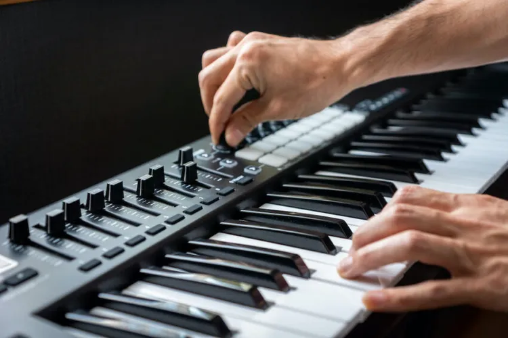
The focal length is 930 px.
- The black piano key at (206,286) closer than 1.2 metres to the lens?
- Yes
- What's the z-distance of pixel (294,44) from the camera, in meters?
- 0.729 metres
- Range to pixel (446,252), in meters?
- 0.541 metres
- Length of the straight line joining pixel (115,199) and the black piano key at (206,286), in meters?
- 0.113 metres
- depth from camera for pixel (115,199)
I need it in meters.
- 0.612 metres
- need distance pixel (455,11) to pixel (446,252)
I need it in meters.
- 0.289 metres
